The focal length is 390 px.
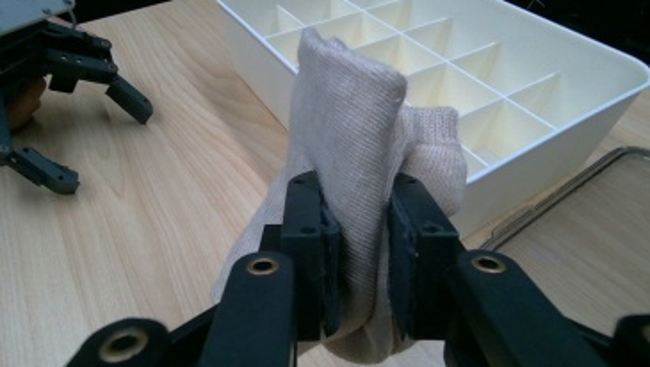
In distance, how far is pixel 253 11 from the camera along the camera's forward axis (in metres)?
0.369

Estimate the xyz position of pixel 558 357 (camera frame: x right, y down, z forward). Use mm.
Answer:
(29, 22, 49)

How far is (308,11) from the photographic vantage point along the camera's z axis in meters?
0.398

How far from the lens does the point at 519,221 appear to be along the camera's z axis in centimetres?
25.7

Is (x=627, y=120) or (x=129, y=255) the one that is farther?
(x=627, y=120)

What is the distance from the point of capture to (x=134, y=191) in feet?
0.921

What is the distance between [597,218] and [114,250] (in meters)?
0.319

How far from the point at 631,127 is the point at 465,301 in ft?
1.188

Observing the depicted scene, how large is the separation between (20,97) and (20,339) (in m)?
0.180

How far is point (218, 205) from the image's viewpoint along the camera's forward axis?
0.892ft

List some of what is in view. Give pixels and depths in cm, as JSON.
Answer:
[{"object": "beige folded cloth", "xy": [360, 141], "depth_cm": 8.4}]

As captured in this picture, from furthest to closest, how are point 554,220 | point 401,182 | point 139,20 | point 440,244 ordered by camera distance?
point 139,20, point 554,220, point 401,182, point 440,244

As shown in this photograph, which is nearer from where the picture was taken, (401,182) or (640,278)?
(401,182)

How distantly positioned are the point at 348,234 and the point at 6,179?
321 millimetres

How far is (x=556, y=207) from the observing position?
268 mm

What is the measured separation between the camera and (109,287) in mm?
229

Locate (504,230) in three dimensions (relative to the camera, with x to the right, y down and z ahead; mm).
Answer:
(116, 30, 251)

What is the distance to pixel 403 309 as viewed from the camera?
0.262 ft
